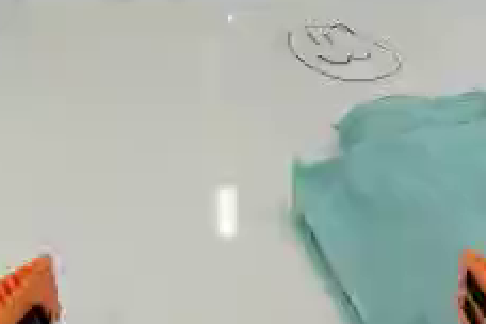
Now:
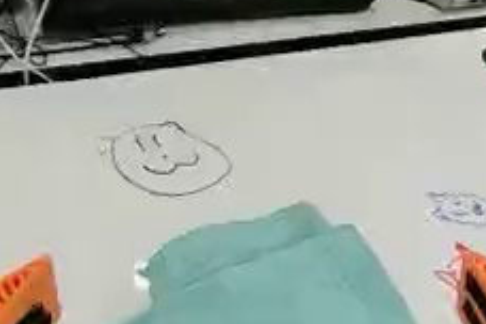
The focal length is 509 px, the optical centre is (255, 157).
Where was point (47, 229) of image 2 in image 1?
[243, 92]
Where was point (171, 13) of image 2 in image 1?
out of view
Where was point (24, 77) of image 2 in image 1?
out of view
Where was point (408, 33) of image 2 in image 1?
out of view
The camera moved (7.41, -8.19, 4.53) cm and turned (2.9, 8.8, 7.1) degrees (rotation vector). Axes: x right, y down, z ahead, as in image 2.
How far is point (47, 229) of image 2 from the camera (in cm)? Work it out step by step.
Match in image 1: (243, 92)
Lens distortion: small
With the camera's turn undone = (243, 92) rotated by (-2.9, -8.8, -7.1) degrees = (158, 124)
Shift in x = 158 - 47 = 111 px
Pixels from centre = 158 - 255 = -97 px
Depth = (focal length * move right - pixels from centre * move ahead) / shift = (509 * 7.41 - (-97) * 4.53) / 111 = (3771.69 - (-439.41)) / 111 = 4211.1 / 111 = 37.9 cm
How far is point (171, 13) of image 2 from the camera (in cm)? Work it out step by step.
Match in image 1: out of view, so can't triangulate
Estimated depth ~ 66.3 cm
